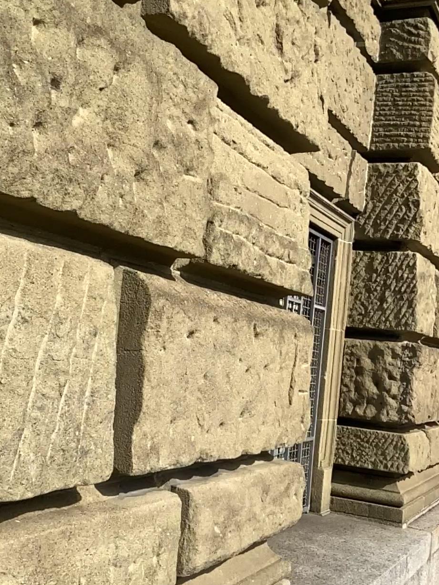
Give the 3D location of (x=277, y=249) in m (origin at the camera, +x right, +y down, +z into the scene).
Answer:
(0.18, -0.13, 2.33)

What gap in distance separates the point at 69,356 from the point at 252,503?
1020mm

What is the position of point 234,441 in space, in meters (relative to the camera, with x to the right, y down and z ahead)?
(0.04, 0.40, 2.02)

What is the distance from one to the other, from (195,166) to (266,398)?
30.1 inches

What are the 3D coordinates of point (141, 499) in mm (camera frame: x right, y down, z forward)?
(-172, 458, 1694)

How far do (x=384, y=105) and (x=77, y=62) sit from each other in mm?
3164

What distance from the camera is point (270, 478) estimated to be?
2373 millimetres

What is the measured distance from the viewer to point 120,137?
5.09 feet

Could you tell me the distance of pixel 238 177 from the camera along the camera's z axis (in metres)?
2.10

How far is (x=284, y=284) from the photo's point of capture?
94.5 inches

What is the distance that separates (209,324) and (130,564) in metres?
0.61

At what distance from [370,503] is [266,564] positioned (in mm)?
1829

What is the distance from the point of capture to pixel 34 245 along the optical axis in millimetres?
1384

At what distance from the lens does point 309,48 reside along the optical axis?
2543 mm

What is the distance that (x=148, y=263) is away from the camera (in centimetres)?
182

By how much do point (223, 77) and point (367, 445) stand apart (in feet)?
8.87

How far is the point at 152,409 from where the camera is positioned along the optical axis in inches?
66.4

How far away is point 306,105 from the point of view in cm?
254
